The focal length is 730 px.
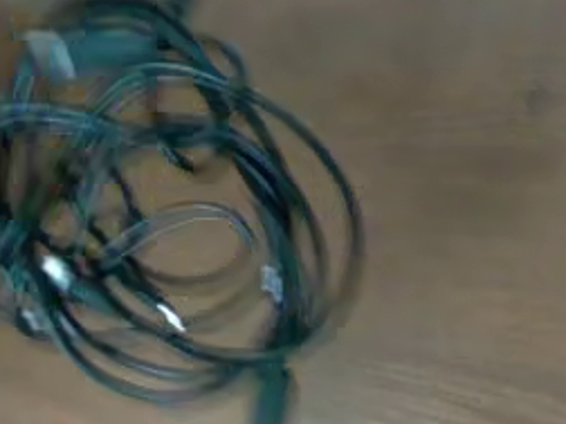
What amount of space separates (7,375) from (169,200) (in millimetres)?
239

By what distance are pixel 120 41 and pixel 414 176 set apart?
0.21 meters

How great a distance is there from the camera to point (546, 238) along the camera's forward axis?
1.168 feet

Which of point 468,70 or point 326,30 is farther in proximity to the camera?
point 326,30

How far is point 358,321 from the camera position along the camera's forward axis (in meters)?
0.42

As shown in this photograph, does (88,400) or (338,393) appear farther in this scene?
(88,400)

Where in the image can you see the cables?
(158,209)

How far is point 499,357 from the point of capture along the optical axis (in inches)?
14.01

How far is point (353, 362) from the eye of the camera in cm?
41.5

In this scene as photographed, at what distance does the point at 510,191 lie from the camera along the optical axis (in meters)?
0.38

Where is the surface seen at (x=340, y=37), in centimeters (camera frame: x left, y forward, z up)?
(-4.0, 49.3, 11.8)

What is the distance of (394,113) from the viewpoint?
0.44 m

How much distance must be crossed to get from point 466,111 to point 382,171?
0.201ft

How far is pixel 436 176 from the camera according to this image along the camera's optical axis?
41.0cm

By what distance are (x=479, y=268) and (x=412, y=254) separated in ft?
0.14

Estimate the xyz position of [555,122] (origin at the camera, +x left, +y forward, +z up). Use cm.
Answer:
(-14.2, 36.9, 4.6)

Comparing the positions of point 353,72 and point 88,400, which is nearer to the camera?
point 353,72

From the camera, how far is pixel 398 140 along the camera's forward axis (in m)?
0.43
